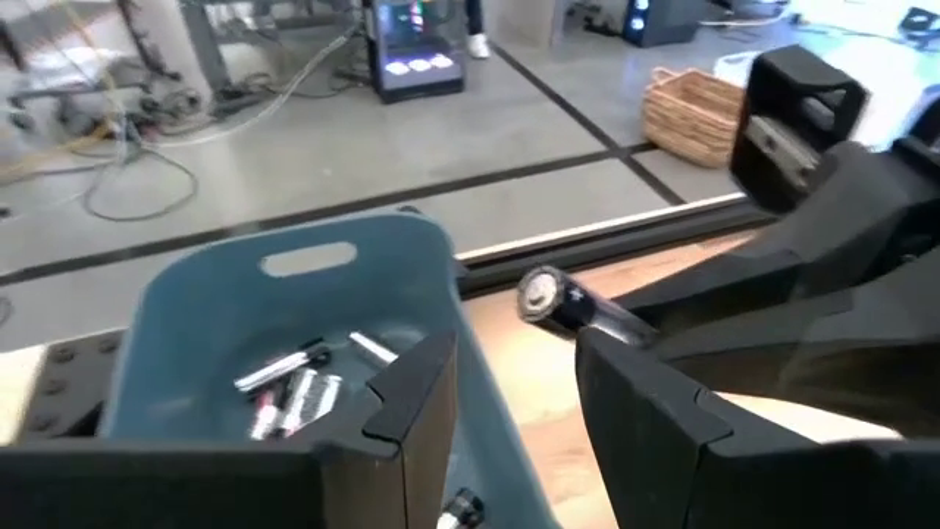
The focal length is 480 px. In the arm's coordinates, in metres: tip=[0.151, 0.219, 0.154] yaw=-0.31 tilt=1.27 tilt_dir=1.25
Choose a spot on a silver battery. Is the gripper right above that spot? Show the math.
Silver battery: pixel (295, 360)
Where the gripper would land: (518, 351)
Gap right in the picture ≈ -0.105 m
Gap up in the picture ≈ 0.103 m
Picture right, in the arm's axes = (cos(yaw), sin(yaw)) = (cos(-0.31), sin(-0.31)) = (0.952, -0.305)
Picture up, in the arm's axes = (-sin(yaw), cos(yaw)) = (0.305, 0.952)
Move = gap right · picture right + gap up · picture up = -0.105 · (0.952, -0.305) + 0.103 · (0.305, 0.952) = (-0.069, 0.130) m
Target = tip + move = (0.151, 0.219) + (-0.069, 0.130) = (0.082, 0.349) m
Length of the move = √((-0.069)² + 0.130²) = 0.147 m
Lined up (within 0.02 m)? 0.147 ≥ 0.02, so no
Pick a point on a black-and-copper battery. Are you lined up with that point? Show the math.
Black-and-copper battery: pixel (555, 303)
Where the gripper would land: (518, 351)
Gap right in the picture ≈ 0.008 m
Gap up in the picture ≈ 0.005 m
Picture right, in the arm's axes = (cos(yaw), sin(yaw)) = (cos(-0.31), sin(-0.31)) = (0.952, -0.305)
Picture up, in the arm's axes = (-sin(yaw), cos(yaw)) = (0.305, 0.952)
Move = gap right · picture right + gap up · picture up = 0.008 · (0.952, -0.305) + 0.005 · (0.305, 0.952) = (0.009, 0.002) m
Target = tip + move = (0.151, 0.219) + (0.009, 0.002) = (0.160, 0.221) m
Length of the move = √(0.009² + 0.002²) = 0.009 m
Lined up (within 0.02 m)? 0.009 < 0.02, so yes
